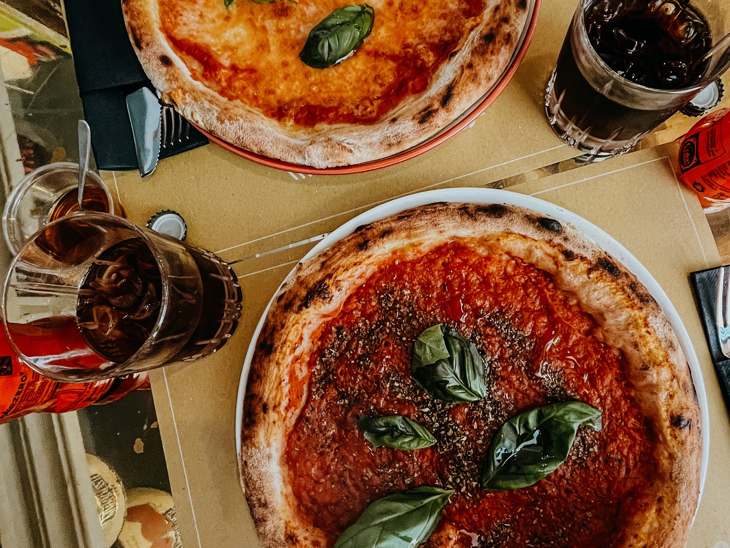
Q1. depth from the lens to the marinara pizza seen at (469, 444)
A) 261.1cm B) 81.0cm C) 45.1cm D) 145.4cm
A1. C

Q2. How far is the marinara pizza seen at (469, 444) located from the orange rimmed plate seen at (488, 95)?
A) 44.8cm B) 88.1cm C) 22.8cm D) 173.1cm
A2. C

